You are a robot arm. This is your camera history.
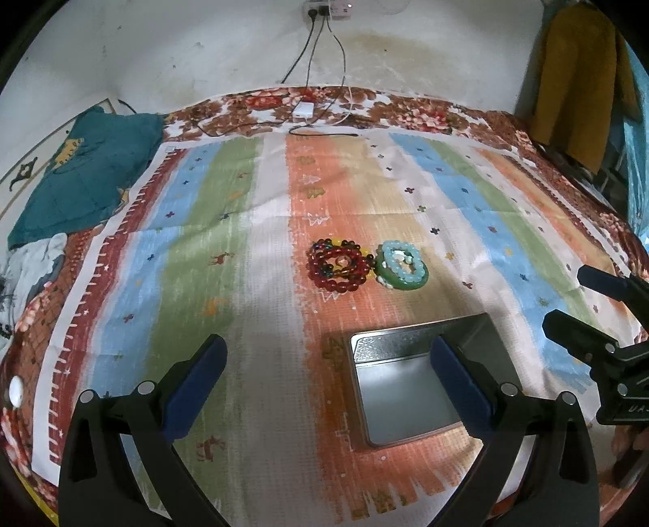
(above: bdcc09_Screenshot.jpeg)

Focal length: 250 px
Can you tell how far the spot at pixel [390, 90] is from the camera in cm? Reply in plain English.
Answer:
Around 87.2 cm.
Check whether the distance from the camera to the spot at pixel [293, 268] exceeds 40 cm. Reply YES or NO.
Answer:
NO
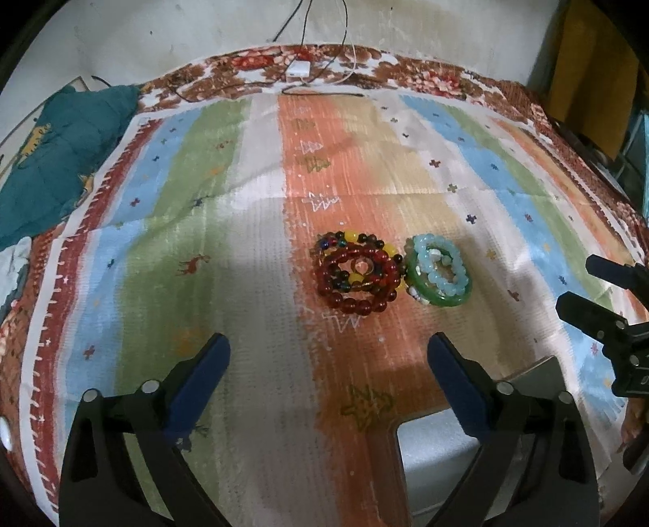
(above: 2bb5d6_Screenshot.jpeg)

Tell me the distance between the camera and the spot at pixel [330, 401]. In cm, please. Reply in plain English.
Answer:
It's about 16.6 cm away.
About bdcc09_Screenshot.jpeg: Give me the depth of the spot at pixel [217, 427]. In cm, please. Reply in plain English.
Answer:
About 17.7 cm.
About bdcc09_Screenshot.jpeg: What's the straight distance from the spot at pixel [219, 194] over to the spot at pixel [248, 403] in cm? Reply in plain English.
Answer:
~37.5 cm
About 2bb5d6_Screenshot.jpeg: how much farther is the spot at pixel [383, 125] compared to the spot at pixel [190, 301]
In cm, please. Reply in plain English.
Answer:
My estimate is 21.5 cm.
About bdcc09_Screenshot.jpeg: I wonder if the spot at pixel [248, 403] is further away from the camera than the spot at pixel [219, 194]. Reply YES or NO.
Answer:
NO
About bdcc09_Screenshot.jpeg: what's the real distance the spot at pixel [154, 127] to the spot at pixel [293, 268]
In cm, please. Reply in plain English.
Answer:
Straight line: 78.0 cm.
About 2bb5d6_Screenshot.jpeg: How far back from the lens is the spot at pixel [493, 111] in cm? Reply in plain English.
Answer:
62.4 cm, roughly.
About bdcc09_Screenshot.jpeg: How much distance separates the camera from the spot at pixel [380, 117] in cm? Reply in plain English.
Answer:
76.2 cm from the camera.
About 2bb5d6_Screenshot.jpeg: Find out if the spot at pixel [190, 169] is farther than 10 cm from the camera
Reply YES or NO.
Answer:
YES
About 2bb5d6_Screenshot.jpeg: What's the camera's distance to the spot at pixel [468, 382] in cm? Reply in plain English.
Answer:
Close to 7.0 cm.
